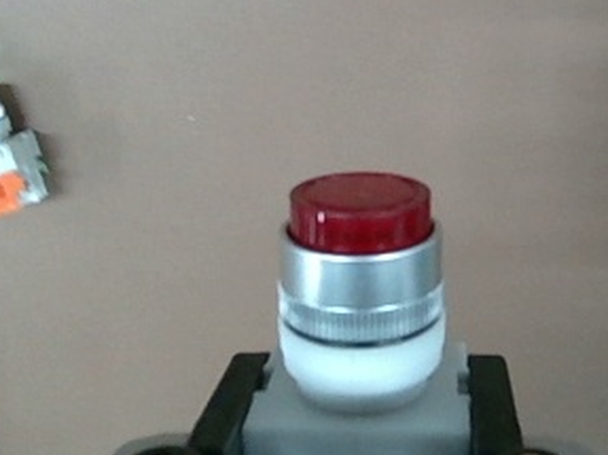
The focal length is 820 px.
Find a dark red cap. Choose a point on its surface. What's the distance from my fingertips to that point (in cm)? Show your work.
Where the fingertips would meet: at (366, 429), depth ≈ 16.4 cm
Dark red cap: at (342, 214), depth ≈ 12.6 cm
Forward = object depth - fingertip depth = 12.6 - 16.4 = -3.8 cm
Right of the fingertips ≈ -0.1 cm
Down from the fingertips ≈ -4.8 cm
Distance = sqrt(forward^2 + right^2 + down^2) = sqrt((-3.8)^2 + (-0.1)^2 + (-4.8)^2) = 6.1 cm
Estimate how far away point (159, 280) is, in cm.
45.1
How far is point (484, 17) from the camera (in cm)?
41.9
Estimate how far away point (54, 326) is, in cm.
45.6
